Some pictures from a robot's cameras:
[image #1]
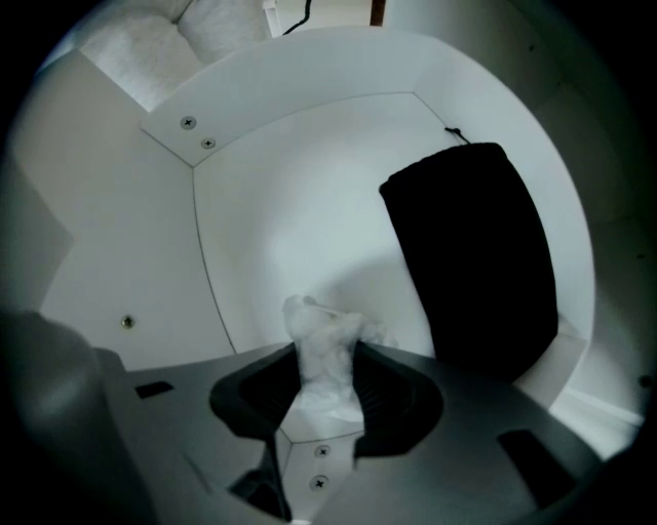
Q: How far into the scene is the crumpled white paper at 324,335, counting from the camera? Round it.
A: around 4 in
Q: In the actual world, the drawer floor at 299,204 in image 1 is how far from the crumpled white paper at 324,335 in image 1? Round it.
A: around 4 in
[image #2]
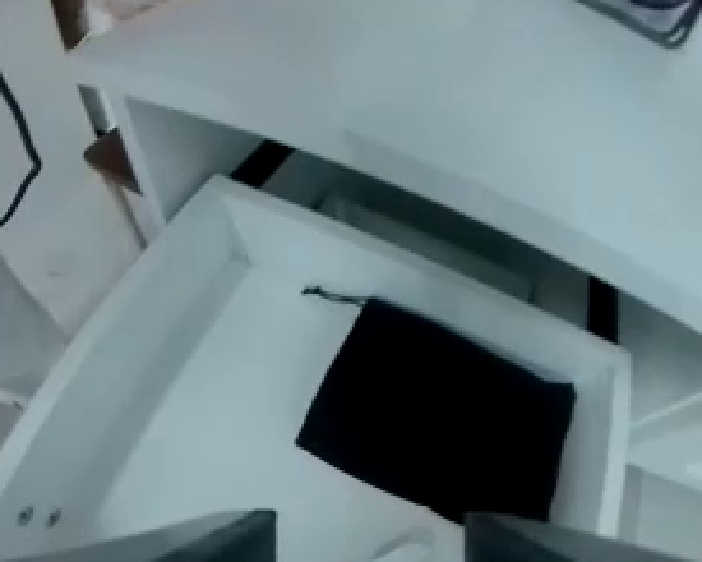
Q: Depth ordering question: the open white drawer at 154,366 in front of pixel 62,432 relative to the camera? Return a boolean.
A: false
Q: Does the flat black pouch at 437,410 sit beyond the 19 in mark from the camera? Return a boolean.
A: false
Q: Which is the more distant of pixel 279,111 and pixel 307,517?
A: pixel 307,517
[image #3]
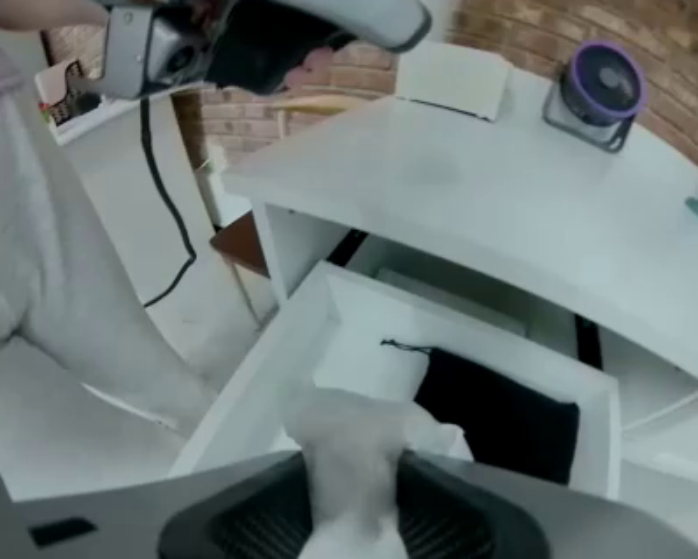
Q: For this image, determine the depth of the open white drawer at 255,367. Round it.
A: around 8 in
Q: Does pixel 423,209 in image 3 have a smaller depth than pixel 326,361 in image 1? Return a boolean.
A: false
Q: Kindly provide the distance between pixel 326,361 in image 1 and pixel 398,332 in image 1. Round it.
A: around 2 in
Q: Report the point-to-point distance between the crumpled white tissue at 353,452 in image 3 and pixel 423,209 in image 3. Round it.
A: around 5 in
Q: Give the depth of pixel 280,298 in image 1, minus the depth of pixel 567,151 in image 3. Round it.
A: -7 in
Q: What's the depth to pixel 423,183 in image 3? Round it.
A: around 6 in
